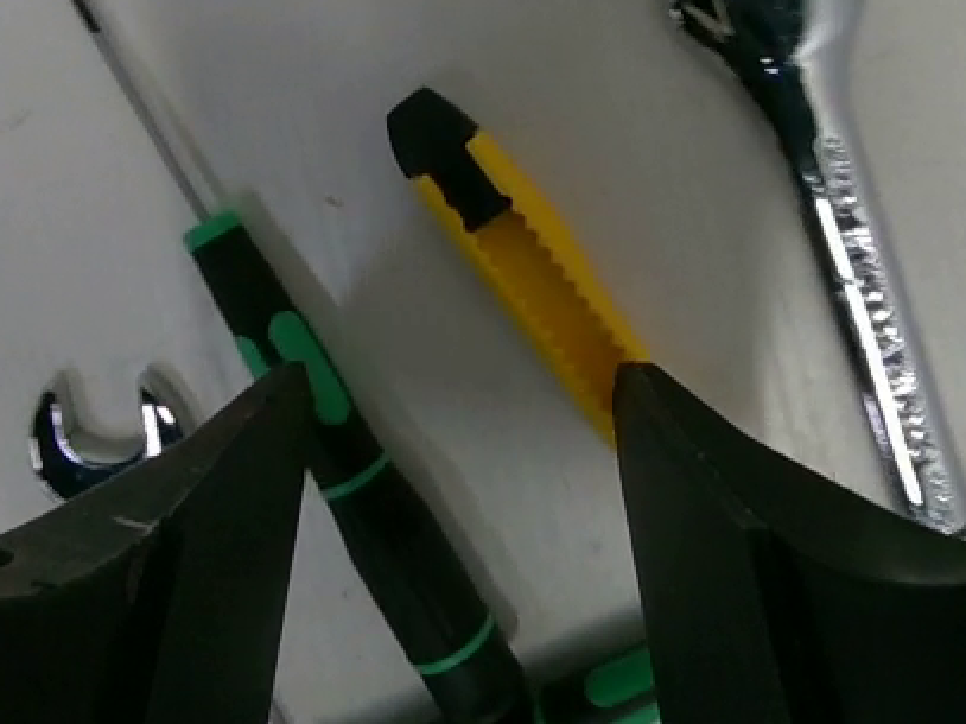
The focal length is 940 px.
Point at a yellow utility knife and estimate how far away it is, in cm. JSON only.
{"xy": [494, 212], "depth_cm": 14.8}
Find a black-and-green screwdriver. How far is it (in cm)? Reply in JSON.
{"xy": [409, 568], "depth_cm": 15.6}
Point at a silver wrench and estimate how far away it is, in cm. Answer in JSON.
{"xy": [784, 34], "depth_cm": 13.9}
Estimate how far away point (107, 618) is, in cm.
6.6
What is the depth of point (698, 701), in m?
0.10
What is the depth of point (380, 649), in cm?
17.7
